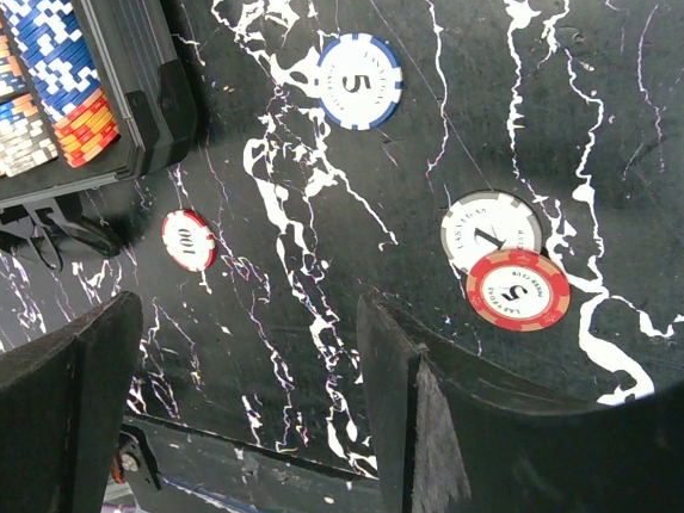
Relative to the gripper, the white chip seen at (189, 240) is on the left.
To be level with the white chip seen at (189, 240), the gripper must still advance 4.8 inches.
